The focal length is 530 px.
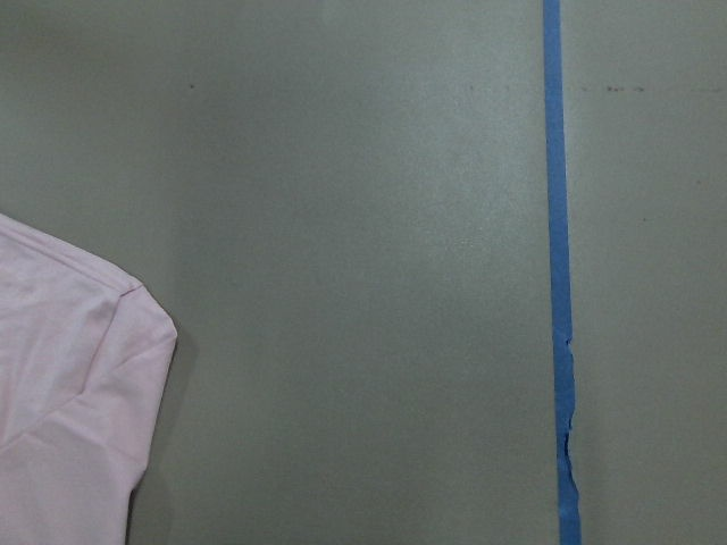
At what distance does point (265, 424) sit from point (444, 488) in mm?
94

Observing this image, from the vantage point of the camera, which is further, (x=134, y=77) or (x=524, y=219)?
(x=134, y=77)

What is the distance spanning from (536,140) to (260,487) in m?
0.24

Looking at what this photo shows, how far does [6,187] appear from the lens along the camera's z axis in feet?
1.01

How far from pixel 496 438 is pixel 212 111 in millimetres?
242

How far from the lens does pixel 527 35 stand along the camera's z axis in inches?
12.37

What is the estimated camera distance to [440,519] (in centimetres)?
25.1

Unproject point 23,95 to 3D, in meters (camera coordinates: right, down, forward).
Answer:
(-0.211, -0.108, 0.323)

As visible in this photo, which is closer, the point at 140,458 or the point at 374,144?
the point at 140,458

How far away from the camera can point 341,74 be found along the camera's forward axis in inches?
12.39

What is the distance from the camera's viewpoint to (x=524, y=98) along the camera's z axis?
0.997 ft

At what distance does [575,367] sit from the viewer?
0.867 ft

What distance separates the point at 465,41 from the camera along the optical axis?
31.6 cm

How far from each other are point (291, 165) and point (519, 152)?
13.0 centimetres

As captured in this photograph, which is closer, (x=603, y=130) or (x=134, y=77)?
(x=603, y=130)

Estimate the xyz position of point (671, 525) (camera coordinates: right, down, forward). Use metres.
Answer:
(0.143, 0.119, 0.244)

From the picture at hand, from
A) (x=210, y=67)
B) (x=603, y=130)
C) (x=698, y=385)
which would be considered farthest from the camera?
(x=210, y=67)

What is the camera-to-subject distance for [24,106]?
0.32 meters

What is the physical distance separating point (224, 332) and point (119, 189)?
0.352ft

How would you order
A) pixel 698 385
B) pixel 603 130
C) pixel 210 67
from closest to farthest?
1. pixel 698 385
2. pixel 603 130
3. pixel 210 67

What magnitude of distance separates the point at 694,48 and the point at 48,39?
39.6 cm

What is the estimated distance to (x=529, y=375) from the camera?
265 millimetres

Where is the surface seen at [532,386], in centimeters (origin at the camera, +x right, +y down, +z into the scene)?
(8.4, 5.8, 26.4)
